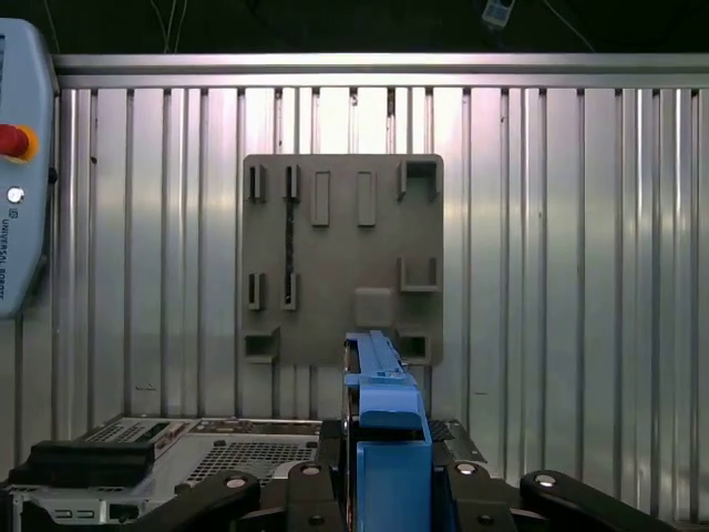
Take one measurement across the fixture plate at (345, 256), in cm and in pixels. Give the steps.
Physical span ≈ 20.9 cm
Edge pixels: (342, 154), (342, 356)
Apparent span = 356 - 154 = 202 px
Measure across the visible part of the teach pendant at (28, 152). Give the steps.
Physical span ≈ 26.4 cm
Edge pixels: (28, 23), (28, 290)
Apparent span = 290 - 23 = 267 px
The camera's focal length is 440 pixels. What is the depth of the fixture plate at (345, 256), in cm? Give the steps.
Depth = focal length × physical span / apparent span = 440 × 20.9 / 202 = 45.5 cm
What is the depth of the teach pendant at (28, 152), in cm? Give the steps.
Depth = focal length × physical span / apparent span = 440 × 26.4 / 267 = 43.5 cm
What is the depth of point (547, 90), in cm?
46.0
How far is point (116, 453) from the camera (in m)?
0.324
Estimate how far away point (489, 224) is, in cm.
46.0
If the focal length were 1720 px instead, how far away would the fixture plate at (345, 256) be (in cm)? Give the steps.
Depth = focal length × physical span / apparent span = 1720 × 20.9 / 202 = 178.0 cm
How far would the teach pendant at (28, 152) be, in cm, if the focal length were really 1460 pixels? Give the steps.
Depth = focal length × physical span / apparent span = 1460 × 26.4 / 267 = 144.4 cm
